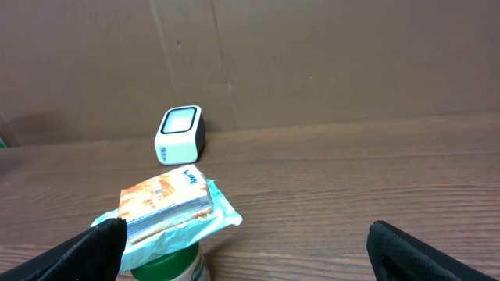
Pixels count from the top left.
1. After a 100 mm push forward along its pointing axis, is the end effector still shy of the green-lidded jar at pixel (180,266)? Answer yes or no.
no
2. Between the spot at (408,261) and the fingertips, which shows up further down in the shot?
In the shot, the spot at (408,261) appears further down.
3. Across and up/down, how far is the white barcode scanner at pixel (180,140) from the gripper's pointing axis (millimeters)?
Aligning the claw with the white barcode scanner at pixel (180,140) in the tool frame takes 139 mm left and 141 mm down.
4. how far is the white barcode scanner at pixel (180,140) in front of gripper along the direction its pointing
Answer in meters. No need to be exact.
The white barcode scanner at pixel (180,140): 0.39 m.
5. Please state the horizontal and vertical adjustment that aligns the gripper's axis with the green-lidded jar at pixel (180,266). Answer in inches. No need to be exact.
To center the green-lidded jar at pixel (180,266) on the tool axis, the gripper moves 2 in left and 5 in down.
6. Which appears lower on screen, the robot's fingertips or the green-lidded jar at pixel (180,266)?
In the 2D image, the green-lidded jar at pixel (180,266) appears lower than the robot's fingertips.
